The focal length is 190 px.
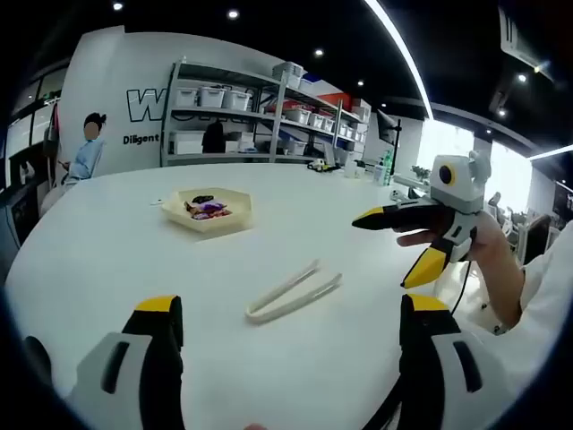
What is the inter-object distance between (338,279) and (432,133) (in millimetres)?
5710

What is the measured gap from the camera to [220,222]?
332 mm

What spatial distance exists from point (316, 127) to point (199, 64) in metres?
2.143

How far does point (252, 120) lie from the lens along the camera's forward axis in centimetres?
255.6

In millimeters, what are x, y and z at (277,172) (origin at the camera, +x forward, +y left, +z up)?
(1041, 74, 235)

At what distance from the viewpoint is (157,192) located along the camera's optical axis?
1.611 feet

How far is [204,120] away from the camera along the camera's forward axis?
2176 millimetres

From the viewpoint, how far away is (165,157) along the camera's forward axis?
5.611ft

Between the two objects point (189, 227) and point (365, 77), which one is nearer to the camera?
point (189, 227)

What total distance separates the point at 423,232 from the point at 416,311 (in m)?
0.167

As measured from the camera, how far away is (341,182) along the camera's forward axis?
103.9 centimetres

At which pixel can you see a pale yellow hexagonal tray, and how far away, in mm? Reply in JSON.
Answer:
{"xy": [234, 220], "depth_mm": 354}

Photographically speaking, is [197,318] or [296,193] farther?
[296,193]

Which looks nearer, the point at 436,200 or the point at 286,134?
the point at 436,200

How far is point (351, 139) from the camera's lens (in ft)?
12.630

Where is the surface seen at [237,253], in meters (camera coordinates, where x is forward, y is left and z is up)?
(0.290, 0.084, -0.062)

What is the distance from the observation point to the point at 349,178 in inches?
48.17

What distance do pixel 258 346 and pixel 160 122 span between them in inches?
102.71

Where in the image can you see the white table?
[108,242]
